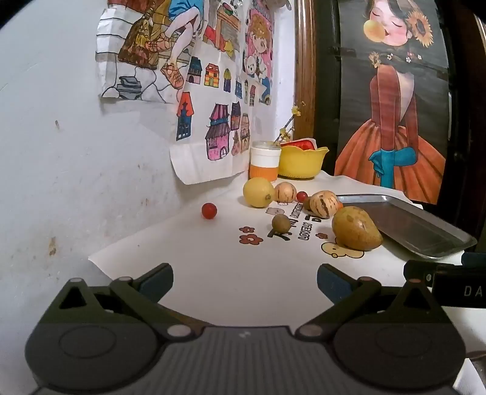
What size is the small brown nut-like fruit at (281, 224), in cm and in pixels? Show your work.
Real size ≈ 2.7 cm
Opposite edges: (277, 215), (285, 233)
Size in the image = √((285 - 277)² + (233 - 215)²) = 20 px
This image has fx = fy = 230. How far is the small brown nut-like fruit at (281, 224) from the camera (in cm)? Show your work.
Distance from the camera = focal length · real size / size in the image = 230 · 2.7 / 20 = 31.1 cm
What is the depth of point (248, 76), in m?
0.504
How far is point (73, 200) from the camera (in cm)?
18.5
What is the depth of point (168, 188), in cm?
33.0
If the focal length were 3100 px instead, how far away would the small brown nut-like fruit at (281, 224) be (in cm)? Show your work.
Distance from the camera = focal length · real size / size in the image = 3100 · 2.7 / 20 = 418.5 cm
